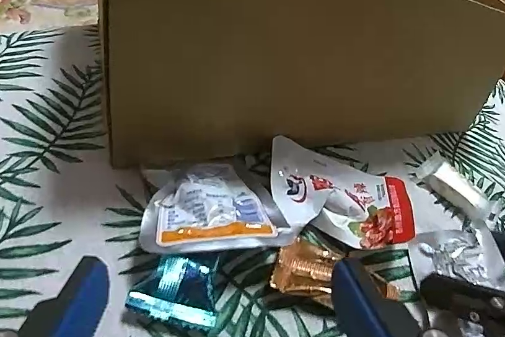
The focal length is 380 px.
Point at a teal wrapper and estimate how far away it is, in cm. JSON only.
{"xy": [175, 295], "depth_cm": 15.0}
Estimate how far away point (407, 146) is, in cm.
27.0
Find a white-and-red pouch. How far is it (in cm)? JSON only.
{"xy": [364, 211], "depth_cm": 20.2}
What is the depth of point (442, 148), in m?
0.28
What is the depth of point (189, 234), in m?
0.16
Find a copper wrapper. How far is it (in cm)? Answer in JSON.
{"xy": [302, 272], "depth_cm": 17.2}
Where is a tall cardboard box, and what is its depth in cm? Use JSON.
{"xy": [250, 20], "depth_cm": 16.0}
